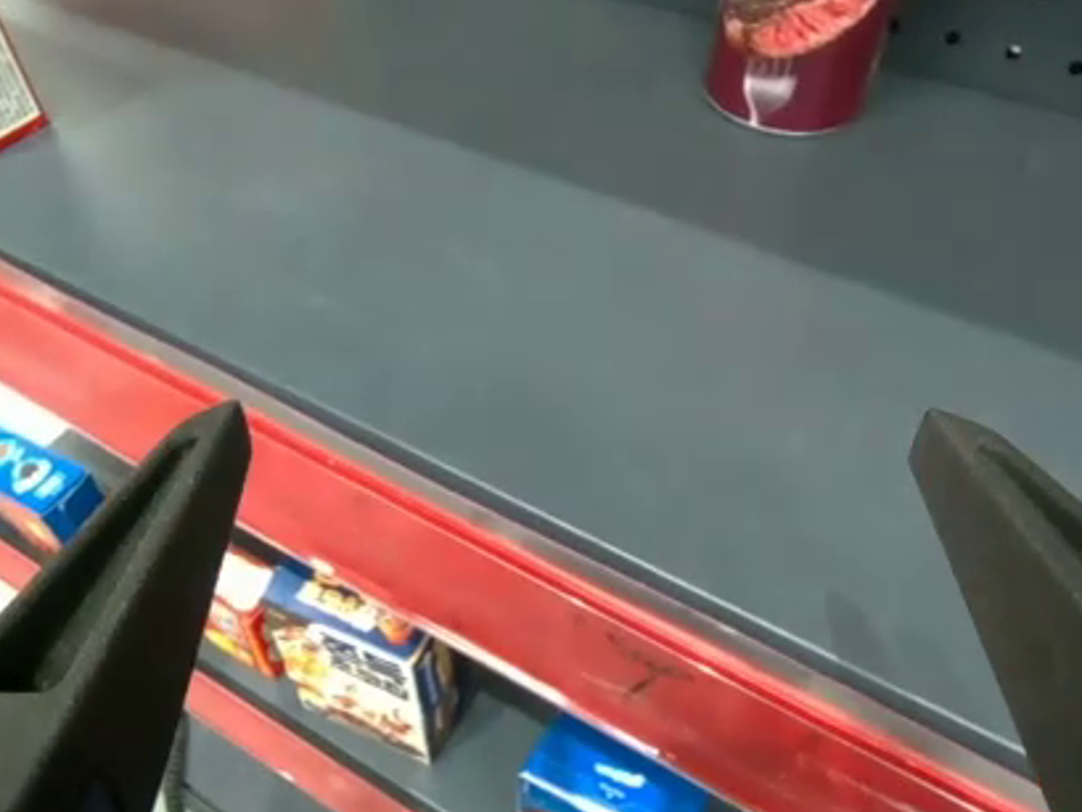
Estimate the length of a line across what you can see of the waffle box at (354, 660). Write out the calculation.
True span ≈ 14.6 cm
Edges: (265, 616), (456, 712)
Apparent span = √((456 − 265)² + (712 − 616)²) = 214 px
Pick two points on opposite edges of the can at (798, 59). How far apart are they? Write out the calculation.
True span ≈ 6.9 cm
Edges: (712, 59), (879, 59)
Apparent span = 879 − 712 = 167 px
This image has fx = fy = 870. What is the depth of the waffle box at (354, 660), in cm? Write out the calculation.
Distance = focal length × true span / apparent span = 870 × 14.6 / 214 = 59.4 cm
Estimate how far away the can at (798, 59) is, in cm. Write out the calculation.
Distance = focal length × true span / apparent span = 870 × 6.9 / 167 = 35.9 cm
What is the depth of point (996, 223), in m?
0.350
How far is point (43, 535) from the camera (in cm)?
67.2
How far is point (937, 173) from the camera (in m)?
0.366
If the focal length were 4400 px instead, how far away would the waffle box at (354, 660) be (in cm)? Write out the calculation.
Distance = focal length × true span / apparent span = 4400 × 14.6 / 214 = 300.2 cm
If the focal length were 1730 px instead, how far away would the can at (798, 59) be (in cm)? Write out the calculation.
Distance = focal length × true span / apparent span = 1730 × 6.9 / 167 = 71.5 cm
